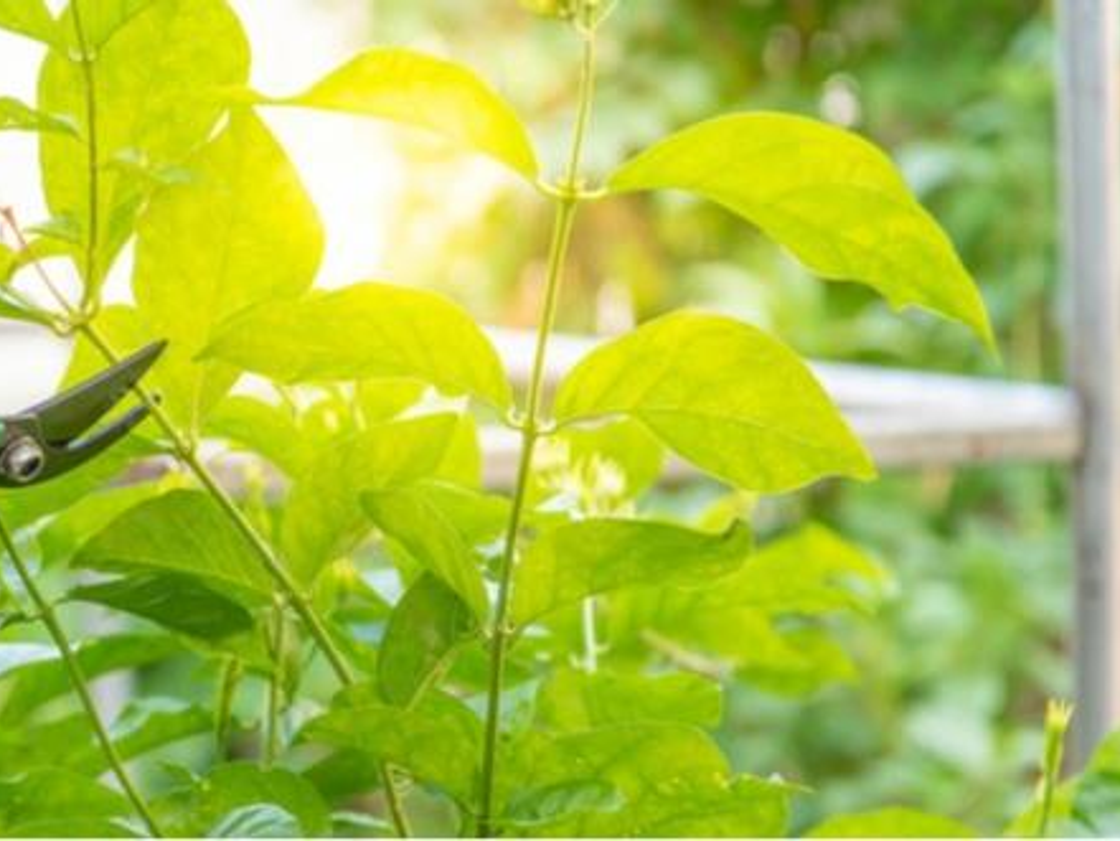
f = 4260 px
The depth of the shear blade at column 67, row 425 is 1.4 m.
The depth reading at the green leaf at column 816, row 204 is 1.3 m.
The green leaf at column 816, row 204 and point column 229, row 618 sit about 0.3 m from each other.
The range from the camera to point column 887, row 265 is 1.4 m.
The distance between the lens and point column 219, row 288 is 1.4 m.
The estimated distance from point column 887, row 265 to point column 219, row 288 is 0.2 m.
